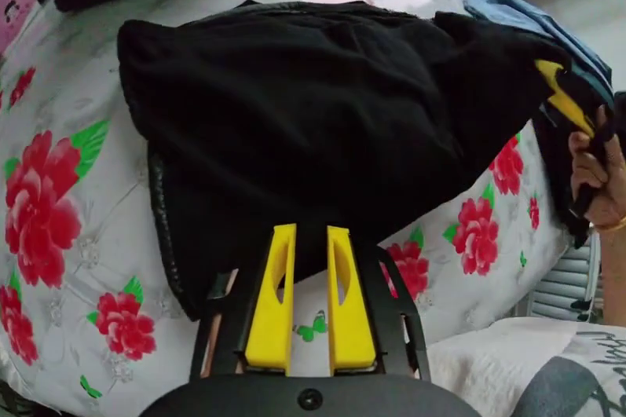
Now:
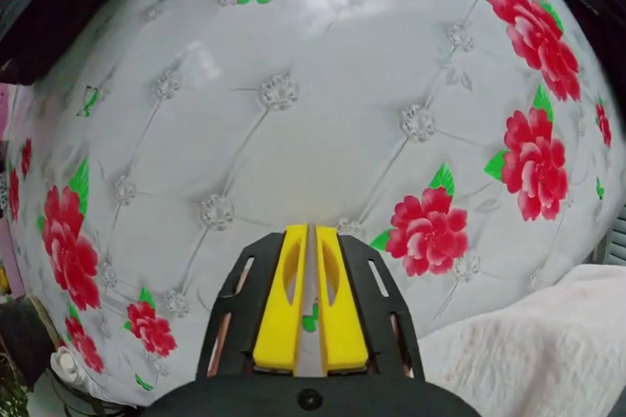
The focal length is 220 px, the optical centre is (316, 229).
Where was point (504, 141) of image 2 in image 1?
[458, 218]
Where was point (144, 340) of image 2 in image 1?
[111, 338]
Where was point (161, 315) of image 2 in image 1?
[146, 312]
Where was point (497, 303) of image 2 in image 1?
[443, 332]
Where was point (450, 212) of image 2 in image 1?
[418, 259]
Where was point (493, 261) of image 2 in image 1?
[442, 299]
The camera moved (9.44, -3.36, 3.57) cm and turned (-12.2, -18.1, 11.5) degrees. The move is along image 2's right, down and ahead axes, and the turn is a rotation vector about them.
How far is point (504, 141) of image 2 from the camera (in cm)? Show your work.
In image 1: (458, 218)
Lens distortion: too large to triangulate
Depth ≈ 17.4 cm
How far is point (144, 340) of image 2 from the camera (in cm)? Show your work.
In image 1: (111, 338)
Lens distortion: too large to triangulate
Depth ≈ 23.5 cm
